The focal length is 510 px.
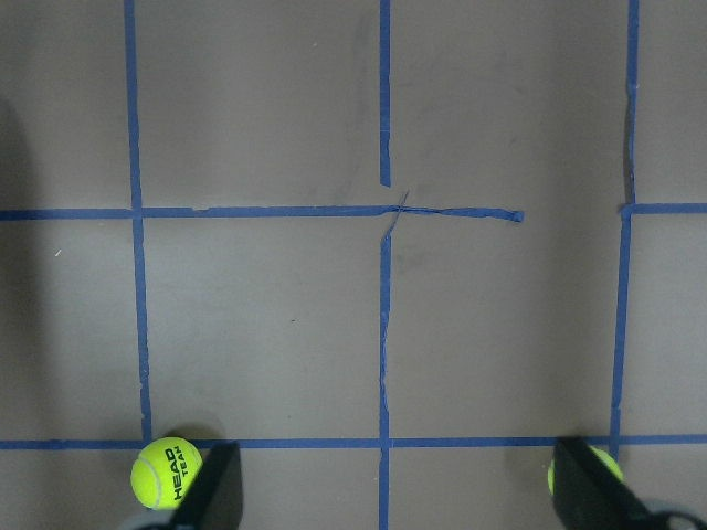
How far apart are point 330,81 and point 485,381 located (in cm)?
33.4

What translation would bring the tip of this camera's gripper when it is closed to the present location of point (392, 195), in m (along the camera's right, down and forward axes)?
(0.025, -0.127, 0.339)

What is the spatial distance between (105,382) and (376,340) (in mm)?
278

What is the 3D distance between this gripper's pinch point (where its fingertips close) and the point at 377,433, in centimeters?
38.4

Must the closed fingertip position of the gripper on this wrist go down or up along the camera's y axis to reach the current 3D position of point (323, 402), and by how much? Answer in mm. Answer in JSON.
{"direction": "down", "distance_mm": 81}

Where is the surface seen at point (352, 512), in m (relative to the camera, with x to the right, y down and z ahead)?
(-0.002, 0.258, 0.536)

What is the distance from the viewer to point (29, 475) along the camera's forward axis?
53.1cm

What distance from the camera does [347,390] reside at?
522 millimetres

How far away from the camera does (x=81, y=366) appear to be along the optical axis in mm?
518

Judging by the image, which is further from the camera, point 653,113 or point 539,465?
point 539,465

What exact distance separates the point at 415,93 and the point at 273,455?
0.390 meters

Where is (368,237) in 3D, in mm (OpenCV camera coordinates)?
(13, -28, 505)

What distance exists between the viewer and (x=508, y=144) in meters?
0.495

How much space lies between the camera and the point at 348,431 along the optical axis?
1.727 ft

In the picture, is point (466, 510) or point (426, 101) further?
point (466, 510)

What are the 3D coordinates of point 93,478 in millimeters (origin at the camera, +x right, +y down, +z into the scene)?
(-272, 221, 531)

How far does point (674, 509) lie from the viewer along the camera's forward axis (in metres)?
0.538

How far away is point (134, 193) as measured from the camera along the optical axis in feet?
1.637

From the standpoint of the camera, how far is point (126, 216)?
0.501 meters

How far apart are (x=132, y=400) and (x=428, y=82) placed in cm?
43.2

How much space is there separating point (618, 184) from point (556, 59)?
0.443 ft

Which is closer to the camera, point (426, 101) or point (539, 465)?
point (426, 101)

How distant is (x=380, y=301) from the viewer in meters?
0.512

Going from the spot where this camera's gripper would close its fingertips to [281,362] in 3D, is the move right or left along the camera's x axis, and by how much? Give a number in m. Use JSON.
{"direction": "left", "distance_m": 0.087}

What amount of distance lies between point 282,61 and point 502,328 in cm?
33.7
